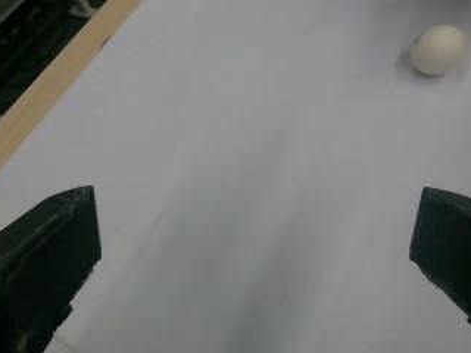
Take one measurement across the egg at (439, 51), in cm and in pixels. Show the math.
Actual span ≈ 3.9 cm
Edges: (422, 34), (455, 67)
Span in the image = √((455 - 422)² + (67 - 34)²) = 47 px
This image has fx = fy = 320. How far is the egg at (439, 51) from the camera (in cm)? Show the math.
Depth = focal length · actual span / span in the image = 320 · 3.9 / 47 = 26.6 cm
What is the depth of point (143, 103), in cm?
35.3
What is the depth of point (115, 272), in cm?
26.8
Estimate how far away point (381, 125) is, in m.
0.276
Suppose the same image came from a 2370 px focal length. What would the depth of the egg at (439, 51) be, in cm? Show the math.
Depth = focal length · actual span / span in the image = 2370 · 3.9 / 47 = 196.7 cm
